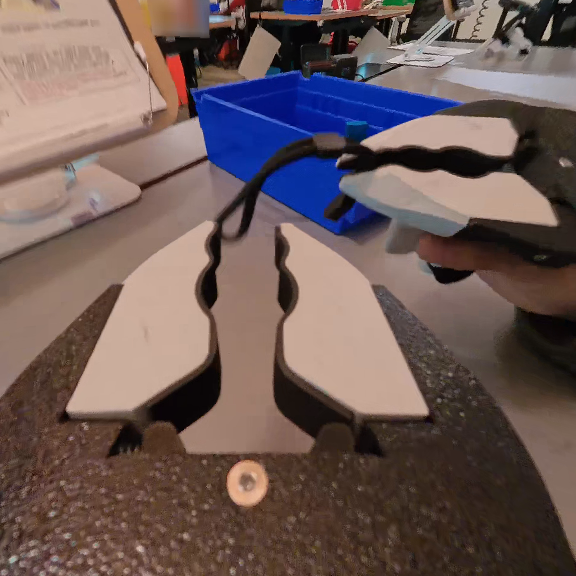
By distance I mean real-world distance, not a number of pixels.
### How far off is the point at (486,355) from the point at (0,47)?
458 mm

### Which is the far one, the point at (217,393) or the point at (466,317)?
the point at (466,317)

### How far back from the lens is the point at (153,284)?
90 mm

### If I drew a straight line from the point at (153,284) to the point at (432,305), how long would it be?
267 mm

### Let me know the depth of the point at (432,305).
304 mm

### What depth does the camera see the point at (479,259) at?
179 mm

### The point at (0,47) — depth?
231 mm

